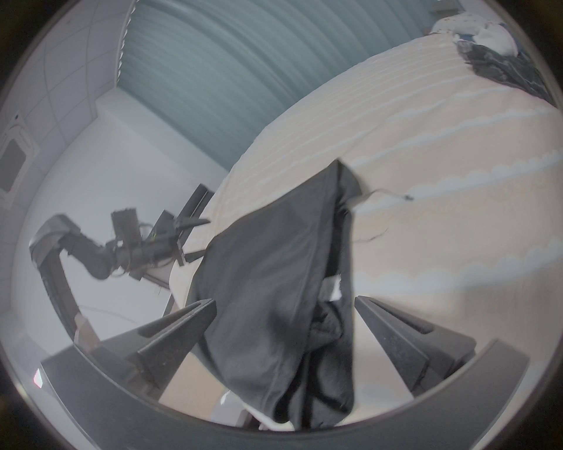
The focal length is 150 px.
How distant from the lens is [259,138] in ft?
3.373

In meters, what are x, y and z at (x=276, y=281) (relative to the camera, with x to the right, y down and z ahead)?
(-0.004, 0.051, 0.134)

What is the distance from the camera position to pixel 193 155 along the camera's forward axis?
2.010m

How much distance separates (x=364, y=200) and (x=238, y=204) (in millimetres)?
341

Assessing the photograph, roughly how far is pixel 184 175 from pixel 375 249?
2.535 m

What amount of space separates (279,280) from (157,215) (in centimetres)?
247.6

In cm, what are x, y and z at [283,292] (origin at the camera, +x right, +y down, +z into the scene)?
(0.2, 5.6, 12.2)

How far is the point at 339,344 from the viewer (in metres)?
0.083

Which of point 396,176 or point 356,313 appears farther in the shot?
point 396,176

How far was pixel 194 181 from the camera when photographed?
2069 mm

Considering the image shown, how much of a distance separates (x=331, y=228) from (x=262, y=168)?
39.3 cm

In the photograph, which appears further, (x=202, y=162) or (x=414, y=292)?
(x=202, y=162)

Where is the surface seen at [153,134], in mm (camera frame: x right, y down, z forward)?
(-1851, -1317, 1579)

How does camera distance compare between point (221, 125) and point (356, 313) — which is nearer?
point (356, 313)

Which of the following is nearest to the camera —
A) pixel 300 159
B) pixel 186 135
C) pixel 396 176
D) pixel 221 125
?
pixel 396 176

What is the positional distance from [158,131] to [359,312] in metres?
2.817

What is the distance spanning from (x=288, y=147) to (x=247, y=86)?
4.787ft

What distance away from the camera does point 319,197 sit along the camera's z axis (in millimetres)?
147

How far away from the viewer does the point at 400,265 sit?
0.297 feet

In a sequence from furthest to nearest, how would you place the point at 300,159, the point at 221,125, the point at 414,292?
1. the point at 221,125
2. the point at 300,159
3. the point at 414,292

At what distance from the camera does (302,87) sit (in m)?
1.093

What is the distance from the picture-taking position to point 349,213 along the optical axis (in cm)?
14.2

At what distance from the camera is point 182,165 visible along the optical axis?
1.899 m
